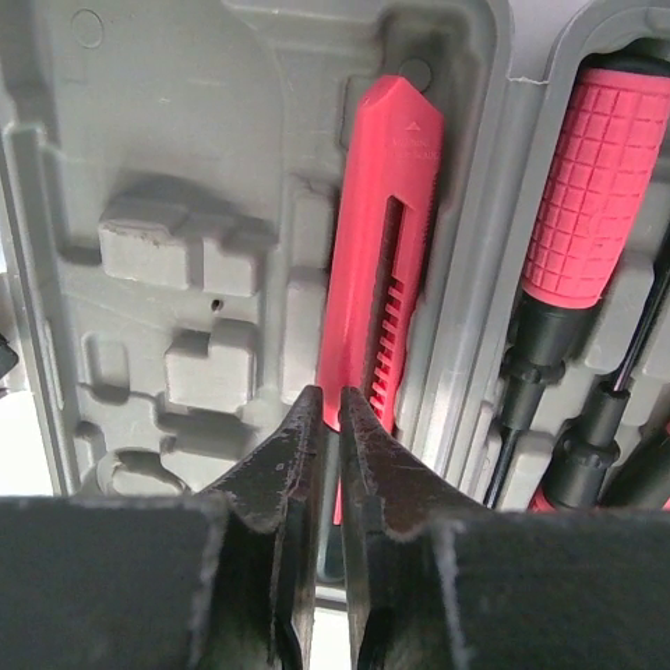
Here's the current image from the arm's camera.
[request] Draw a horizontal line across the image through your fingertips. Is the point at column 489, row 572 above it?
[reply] no
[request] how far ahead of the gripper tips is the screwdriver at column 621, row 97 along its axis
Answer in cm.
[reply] 2.6 centimeters
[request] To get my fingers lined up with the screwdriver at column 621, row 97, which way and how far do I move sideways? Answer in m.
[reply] 0.060 meters to the right
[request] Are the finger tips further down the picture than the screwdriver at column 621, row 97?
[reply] yes
